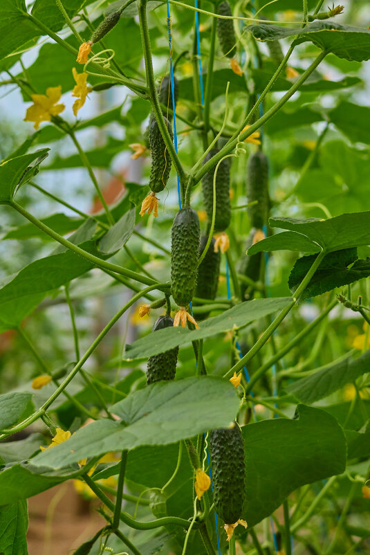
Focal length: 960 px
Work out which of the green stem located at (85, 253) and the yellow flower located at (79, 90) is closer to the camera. Closer: the green stem
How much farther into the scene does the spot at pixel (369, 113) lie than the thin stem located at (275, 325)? It's 53.0 centimeters deeper.
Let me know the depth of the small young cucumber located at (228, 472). 92.6 centimeters.
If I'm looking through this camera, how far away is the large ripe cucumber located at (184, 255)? The depth is 93.7 centimeters.
